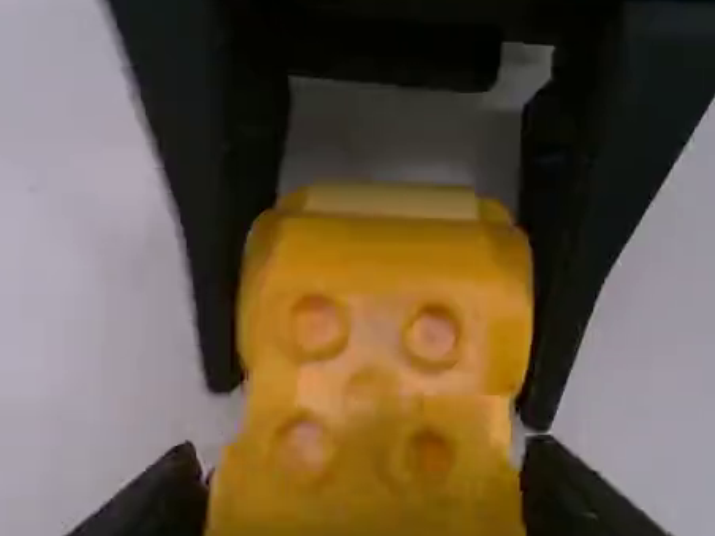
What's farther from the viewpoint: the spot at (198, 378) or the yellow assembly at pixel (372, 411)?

The spot at (198, 378) is farther.

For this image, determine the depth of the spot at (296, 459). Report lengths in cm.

I'd estimate 9.9cm.

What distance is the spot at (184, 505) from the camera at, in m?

About 0.085m.

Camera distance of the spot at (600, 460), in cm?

The camera is 13.6cm from the spot at (600, 460).

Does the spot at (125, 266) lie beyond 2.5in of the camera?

Yes.

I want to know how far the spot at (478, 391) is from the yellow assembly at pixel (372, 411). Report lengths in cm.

Around 1.8cm.

